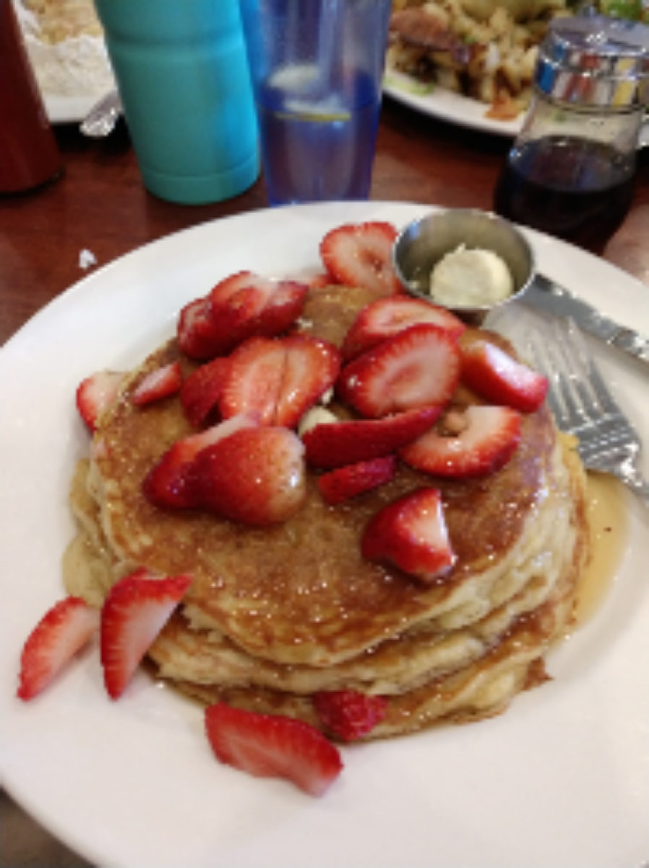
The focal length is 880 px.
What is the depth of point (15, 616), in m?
0.29
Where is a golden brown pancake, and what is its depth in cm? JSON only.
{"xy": [327, 582], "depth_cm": 27.9}
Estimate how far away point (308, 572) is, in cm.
28.1
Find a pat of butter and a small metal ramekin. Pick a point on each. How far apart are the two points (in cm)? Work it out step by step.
Pat of butter: pixel (470, 278), depth ≈ 36.2 cm
Small metal ramekin: pixel (453, 236), depth ≈ 38.7 cm
Offset in the image plane ≈ 2.3 cm
Depth offset = 38.7 − 36.2 = 2.5 cm
Distance = √(offset in the image plane² + depth offset²) = √(2.3² + 2.5²) = 3.4 cm
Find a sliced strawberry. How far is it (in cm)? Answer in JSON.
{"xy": [272, 746], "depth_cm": 26.3}
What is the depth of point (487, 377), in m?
0.31
